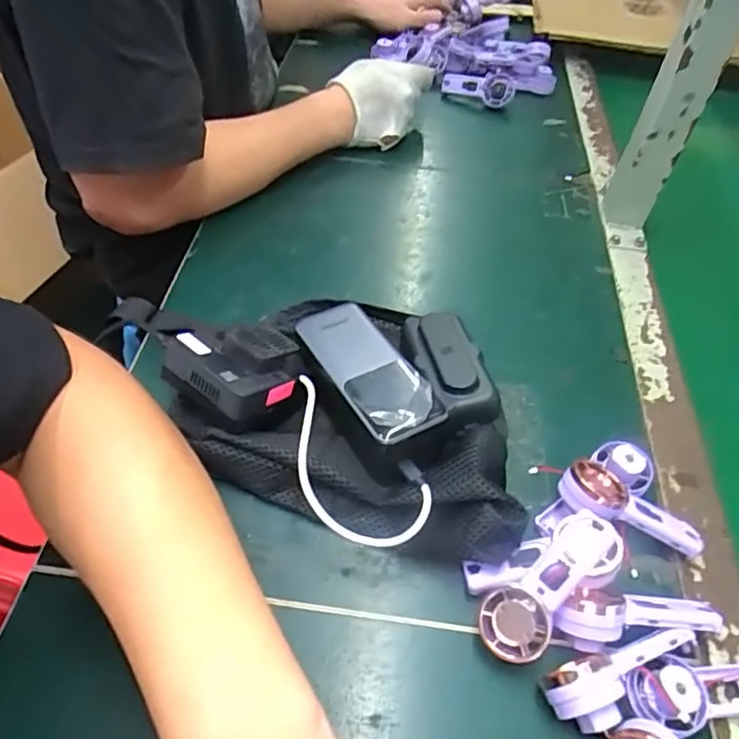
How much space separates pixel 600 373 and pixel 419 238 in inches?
8.40

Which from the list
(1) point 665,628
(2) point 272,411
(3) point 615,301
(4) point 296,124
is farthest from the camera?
(4) point 296,124

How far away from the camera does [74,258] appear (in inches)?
30.68

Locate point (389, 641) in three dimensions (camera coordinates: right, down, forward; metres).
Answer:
(0.012, 0.160, 0.340)

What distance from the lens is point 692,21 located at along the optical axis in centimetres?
48.3

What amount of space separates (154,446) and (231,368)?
0.098 metres

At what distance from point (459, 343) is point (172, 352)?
205mm

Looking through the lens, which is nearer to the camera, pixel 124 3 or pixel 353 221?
pixel 124 3

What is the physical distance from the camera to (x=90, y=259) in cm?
77.1

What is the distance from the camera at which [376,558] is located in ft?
1.216

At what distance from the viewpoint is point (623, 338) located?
1.647 feet

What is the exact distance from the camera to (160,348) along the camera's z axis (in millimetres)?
428

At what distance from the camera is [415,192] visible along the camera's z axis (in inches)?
24.39

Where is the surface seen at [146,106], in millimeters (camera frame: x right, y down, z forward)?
(-160, -189, 416)

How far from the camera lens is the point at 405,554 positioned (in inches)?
14.55

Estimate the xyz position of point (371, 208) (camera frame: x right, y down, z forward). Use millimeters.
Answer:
(2, -163, 587)

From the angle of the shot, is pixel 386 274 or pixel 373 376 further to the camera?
pixel 386 274

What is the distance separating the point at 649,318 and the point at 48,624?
1.691 ft

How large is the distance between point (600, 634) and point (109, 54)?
0.498 m

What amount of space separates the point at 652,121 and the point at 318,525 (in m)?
0.478

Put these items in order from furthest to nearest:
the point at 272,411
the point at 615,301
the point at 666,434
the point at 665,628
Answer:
the point at 615,301 > the point at 666,434 > the point at 272,411 > the point at 665,628

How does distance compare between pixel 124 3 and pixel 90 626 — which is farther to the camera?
pixel 124 3

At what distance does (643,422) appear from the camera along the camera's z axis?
1.477 ft
